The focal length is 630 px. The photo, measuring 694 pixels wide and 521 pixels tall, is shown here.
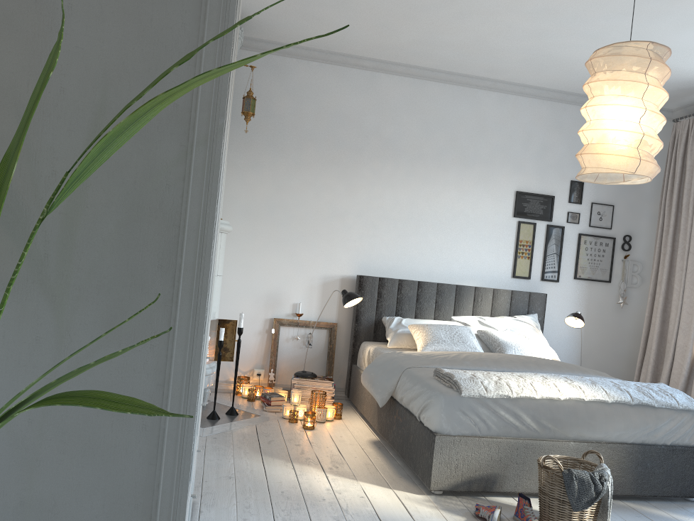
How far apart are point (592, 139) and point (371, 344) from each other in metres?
2.70

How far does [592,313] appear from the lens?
571cm

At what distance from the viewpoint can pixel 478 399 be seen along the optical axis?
3181 millimetres

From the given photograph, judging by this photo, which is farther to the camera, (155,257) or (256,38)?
(256,38)

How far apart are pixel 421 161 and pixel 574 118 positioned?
149cm

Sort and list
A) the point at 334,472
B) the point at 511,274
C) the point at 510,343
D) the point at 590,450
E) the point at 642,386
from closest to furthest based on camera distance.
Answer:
the point at 590,450, the point at 334,472, the point at 642,386, the point at 510,343, the point at 511,274

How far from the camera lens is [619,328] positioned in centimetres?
576

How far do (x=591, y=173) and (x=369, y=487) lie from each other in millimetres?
1857

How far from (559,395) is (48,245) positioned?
8.89 ft

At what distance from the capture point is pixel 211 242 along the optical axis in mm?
1385

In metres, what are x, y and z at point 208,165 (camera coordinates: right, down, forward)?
(-0.30, -0.21, 1.38)

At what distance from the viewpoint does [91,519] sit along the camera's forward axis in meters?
1.35

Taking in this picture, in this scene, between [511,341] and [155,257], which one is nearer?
[155,257]

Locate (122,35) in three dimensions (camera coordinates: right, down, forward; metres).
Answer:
(-0.48, -0.48, 1.35)

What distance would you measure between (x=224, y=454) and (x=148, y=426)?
2243mm

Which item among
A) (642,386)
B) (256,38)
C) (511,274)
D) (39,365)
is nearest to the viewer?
(39,365)

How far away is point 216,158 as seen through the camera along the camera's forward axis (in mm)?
1385

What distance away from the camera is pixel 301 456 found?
357cm

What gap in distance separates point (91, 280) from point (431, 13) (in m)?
3.46

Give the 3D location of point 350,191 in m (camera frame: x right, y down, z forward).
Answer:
(0.03, -0.58, 5.26)

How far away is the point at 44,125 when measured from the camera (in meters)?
1.32

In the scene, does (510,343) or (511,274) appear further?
(511,274)

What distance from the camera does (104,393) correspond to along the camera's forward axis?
87 centimetres
